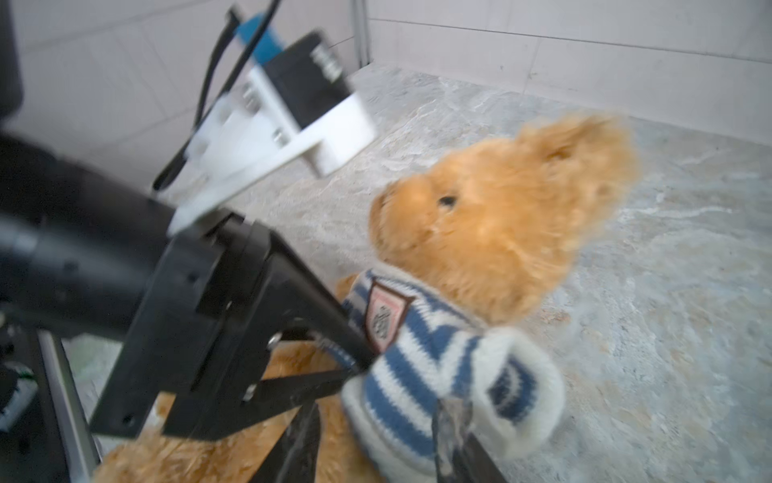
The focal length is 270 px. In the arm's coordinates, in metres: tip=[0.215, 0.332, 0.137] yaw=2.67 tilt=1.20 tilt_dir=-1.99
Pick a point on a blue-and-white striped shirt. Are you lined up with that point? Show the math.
Blue-and-white striped shirt: pixel (417, 363)
Going straight down, the gripper lands at: (380, 441)
Error right in the picture ≈ 0.019 m
Error up in the picture ≈ 0.022 m
Picture right, in the arm's axes = (cos(yaw), sin(yaw)) = (cos(2.67), sin(2.67)) = (-0.891, 0.454)
Picture up, in the arm's axes = (-sin(yaw), cos(yaw)) = (-0.454, -0.891)
Move = error right · picture right + error up · picture up = 0.019 · (-0.891, 0.454) + 0.022 · (-0.454, -0.891) = (-0.027, -0.011) m
Goal = tip + move = (0.215, 0.332) + (-0.027, -0.011) = (0.188, 0.321) m
Distance to move = √((-0.027)² + (-0.011)²) = 0.029 m
Lined up (within 0.02 m)? 0.029 ≥ 0.02, so no
